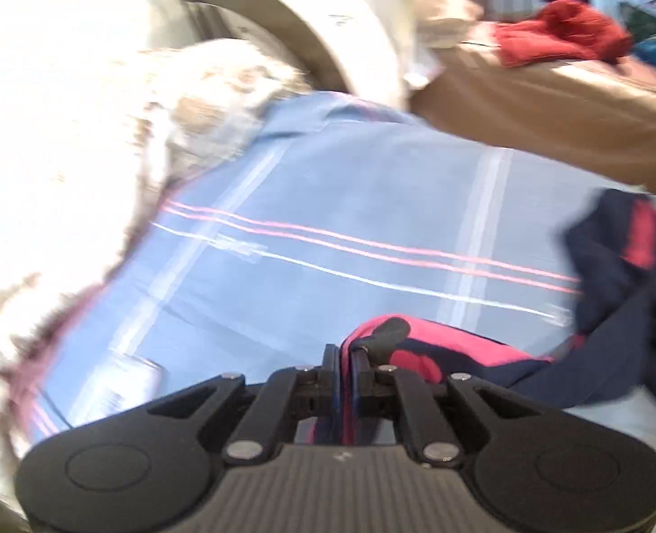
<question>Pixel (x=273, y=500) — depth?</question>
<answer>1.9 inches.</answer>
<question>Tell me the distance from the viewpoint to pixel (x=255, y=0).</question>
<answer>22.3 inches.</answer>
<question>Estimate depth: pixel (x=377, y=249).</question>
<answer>12.7 inches.</answer>
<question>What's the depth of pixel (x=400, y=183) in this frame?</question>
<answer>14.9 inches.</answer>
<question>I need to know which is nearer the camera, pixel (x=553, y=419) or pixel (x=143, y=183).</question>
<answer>Pixel (x=553, y=419).</answer>
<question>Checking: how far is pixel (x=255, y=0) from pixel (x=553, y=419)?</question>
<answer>32.8 inches.</answer>
